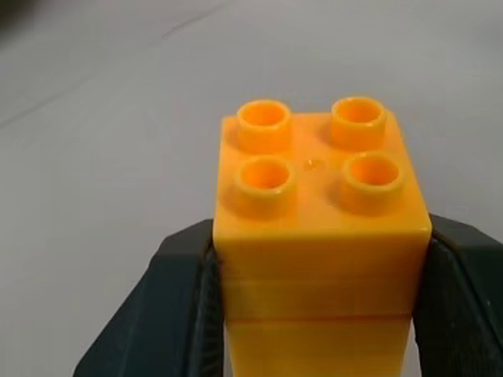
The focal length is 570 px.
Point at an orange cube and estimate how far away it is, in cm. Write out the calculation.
Location: (320, 237)
Edge pixels: (216, 244), (430, 237)
Apparent span = √((430 - 216)² + (244 - 237)²) = 214 px
Actual span ≈ 3.1 cm
Depth = focal length × actual span / apparent span = 570 × 3.1 / 214 = 8.3 cm
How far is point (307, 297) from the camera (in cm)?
9.0
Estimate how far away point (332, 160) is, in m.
0.094
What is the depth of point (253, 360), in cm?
10.3
